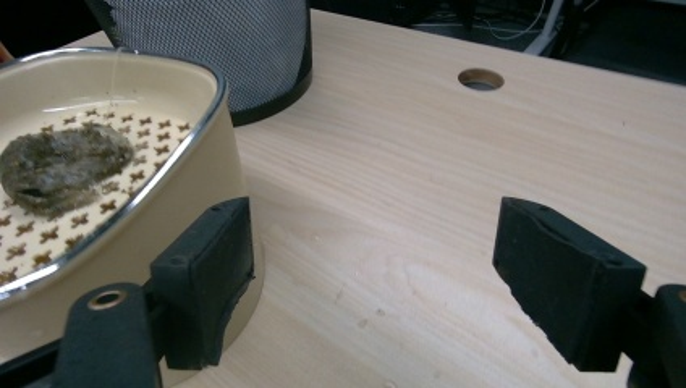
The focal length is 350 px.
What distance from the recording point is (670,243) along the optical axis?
0.237 m

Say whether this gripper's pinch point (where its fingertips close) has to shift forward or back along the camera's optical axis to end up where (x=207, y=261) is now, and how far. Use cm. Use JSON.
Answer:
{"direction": "back", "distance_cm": 4.3}

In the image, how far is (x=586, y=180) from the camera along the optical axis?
278 millimetres

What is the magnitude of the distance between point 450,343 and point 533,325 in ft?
0.166

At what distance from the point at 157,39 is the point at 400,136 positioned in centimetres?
22.4

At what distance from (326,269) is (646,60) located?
934 millimetres

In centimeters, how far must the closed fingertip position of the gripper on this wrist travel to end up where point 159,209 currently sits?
7.3

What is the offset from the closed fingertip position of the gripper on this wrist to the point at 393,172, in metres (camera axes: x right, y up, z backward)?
(0.034, 0.025, -0.184)

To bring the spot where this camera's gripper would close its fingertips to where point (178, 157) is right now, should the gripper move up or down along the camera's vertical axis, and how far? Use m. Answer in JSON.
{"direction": "up", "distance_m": 0.019}

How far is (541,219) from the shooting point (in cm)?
8.0

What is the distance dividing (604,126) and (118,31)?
438 mm

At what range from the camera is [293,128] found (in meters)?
0.344

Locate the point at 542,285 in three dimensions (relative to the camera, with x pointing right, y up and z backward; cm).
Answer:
(4.5, -2.1, -7.9)

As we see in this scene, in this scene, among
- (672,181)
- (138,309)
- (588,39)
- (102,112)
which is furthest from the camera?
(588,39)

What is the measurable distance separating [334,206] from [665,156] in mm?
280

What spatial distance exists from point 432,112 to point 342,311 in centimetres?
22.2

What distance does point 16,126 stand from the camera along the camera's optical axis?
0.184m

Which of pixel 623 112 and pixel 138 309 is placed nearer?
pixel 138 309

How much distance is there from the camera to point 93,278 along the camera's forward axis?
10.7 centimetres

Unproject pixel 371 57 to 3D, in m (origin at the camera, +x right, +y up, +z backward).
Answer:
(0.036, 0.167, -0.431)

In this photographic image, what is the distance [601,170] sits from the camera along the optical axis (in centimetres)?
28.4

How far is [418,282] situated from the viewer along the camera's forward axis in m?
0.227

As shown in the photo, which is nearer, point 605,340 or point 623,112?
point 605,340

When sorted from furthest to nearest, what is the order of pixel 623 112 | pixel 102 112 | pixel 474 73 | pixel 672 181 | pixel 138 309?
pixel 474 73 → pixel 623 112 → pixel 672 181 → pixel 102 112 → pixel 138 309

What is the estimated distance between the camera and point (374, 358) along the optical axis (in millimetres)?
197

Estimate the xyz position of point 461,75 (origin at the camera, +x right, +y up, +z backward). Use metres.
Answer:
(0.136, 0.135, -0.400)

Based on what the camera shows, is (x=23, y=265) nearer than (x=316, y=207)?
Yes
